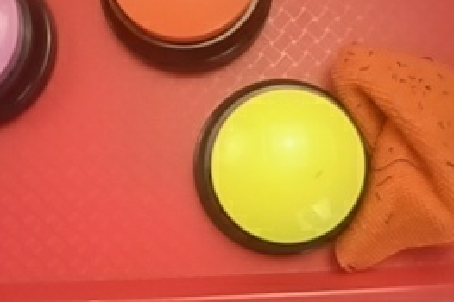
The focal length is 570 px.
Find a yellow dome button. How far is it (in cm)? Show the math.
Pixel: (283, 164)
Edges: (255, 248), (309, 85)
Size in the image = √((309 - 255)² + (248 - 85)²) = 172 px
Real size ≈ 8.1 cm
Distance from the camera = focal length × real size / size in the image = 570 × 8.1 / 172 = 26.8 cm
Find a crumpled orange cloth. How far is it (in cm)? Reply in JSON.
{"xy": [434, 154], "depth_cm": 24.9}
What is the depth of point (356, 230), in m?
0.270
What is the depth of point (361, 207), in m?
0.267
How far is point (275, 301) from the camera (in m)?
0.277
